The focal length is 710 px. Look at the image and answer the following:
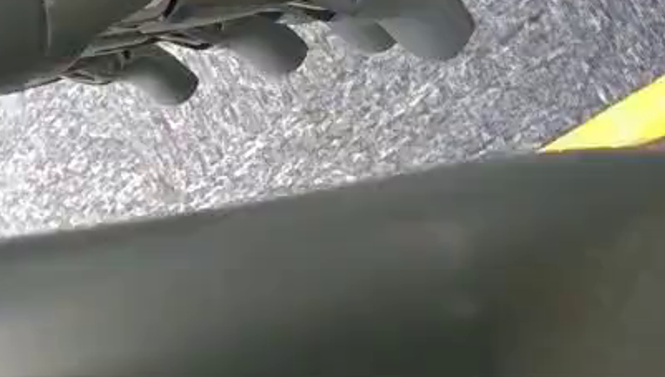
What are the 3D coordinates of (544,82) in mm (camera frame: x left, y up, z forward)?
(-177, 89, 622)

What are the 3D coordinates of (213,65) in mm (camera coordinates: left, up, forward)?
(139, 140, 813)

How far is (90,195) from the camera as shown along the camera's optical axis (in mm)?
957

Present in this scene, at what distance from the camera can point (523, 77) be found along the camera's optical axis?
0.631 meters

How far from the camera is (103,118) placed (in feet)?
3.022

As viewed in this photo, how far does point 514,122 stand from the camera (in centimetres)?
63.9

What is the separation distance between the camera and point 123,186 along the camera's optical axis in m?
0.920

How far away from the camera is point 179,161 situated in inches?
33.87

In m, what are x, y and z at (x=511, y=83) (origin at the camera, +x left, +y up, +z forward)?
(-0.153, 0.090, 0.636)

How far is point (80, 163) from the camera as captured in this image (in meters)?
0.957

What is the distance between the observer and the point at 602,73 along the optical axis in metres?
0.597

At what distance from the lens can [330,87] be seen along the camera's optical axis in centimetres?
73.3
